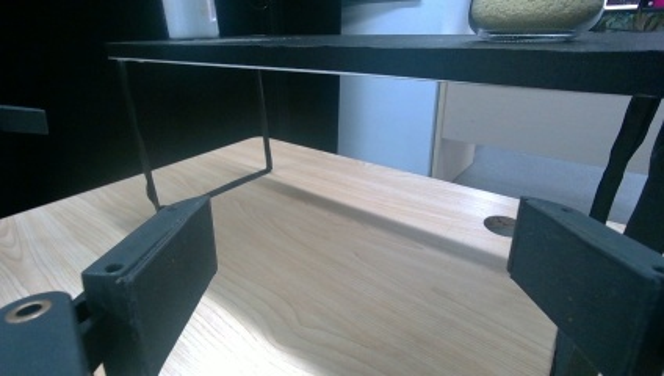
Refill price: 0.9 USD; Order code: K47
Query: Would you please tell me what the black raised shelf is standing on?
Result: The black raised shelf is standing on a light wood-grain tabletop.
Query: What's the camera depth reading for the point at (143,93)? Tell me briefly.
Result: About 128.8 cm from the camera.
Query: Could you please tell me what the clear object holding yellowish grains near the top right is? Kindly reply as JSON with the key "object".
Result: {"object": "glass jar"}
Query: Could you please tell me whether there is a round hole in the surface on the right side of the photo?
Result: Yes, there is a round hole in the surface on the right side.
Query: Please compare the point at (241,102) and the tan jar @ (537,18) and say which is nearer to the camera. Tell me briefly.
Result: The tan jar @ (537,18), it seems.
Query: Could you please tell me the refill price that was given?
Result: The refill price is 0.9 USD.
